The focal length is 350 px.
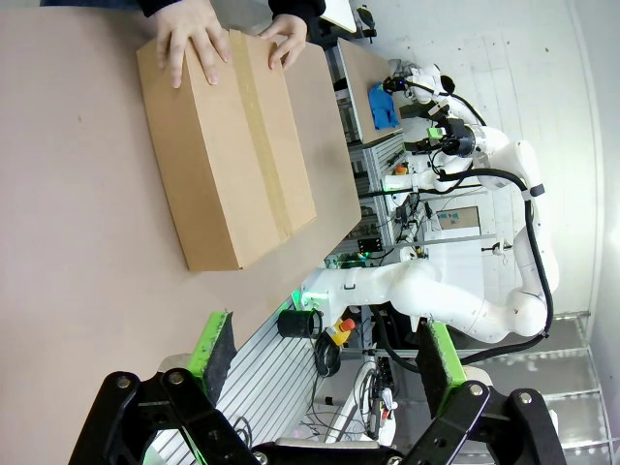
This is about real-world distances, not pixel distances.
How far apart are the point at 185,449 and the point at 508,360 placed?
135.61 inches

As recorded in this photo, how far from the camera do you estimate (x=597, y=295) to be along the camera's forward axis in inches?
113.86

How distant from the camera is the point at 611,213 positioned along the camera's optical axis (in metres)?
2.531

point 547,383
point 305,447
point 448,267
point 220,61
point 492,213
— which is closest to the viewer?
point 305,447

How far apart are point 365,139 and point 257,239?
1.478 metres

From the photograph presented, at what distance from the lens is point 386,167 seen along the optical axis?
6.754 ft

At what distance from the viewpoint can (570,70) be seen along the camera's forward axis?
7.906 feet

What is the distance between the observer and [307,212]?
0.633 metres

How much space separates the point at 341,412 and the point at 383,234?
119.6 centimetres

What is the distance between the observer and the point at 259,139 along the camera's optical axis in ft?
1.721

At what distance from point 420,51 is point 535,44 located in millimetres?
1165

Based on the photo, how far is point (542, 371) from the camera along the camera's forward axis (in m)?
2.755

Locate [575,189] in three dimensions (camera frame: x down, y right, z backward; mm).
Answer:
(-486, 2652, -2781)

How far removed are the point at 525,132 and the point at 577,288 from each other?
6.020 ft

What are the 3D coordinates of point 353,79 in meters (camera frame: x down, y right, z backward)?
(-0.852, 0.229, -1.755)

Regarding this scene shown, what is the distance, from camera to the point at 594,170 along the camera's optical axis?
2.630 meters

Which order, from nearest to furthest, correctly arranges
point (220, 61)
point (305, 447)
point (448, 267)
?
point (305, 447) → point (220, 61) → point (448, 267)

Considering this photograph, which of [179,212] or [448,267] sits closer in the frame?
[179,212]

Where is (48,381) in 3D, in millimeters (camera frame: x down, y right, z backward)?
(162, -295, -293)

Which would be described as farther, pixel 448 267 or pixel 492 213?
pixel 492 213

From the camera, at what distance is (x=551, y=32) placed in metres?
2.353

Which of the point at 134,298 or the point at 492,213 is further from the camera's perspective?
the point at 492,213

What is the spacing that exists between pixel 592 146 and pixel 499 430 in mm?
3794
